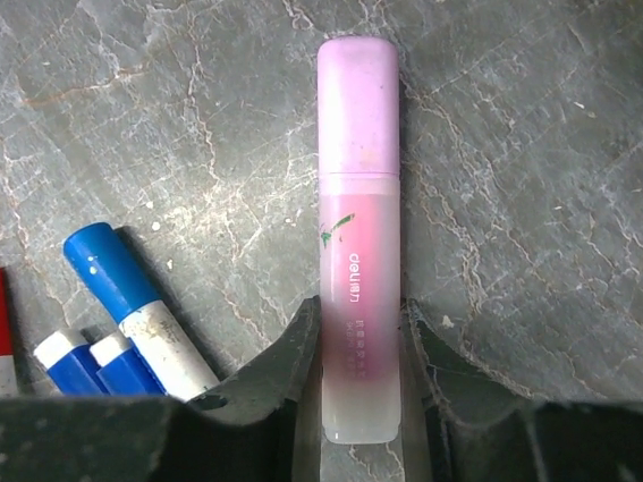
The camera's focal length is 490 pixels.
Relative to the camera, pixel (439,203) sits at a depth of 0.156 m.
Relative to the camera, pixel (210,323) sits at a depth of 0.164 m.
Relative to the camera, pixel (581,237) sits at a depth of 0.149 m.
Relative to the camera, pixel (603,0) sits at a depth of 0.152 m.
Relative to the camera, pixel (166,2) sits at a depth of 0.172 m.
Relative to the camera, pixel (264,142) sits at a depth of 0.165 m.
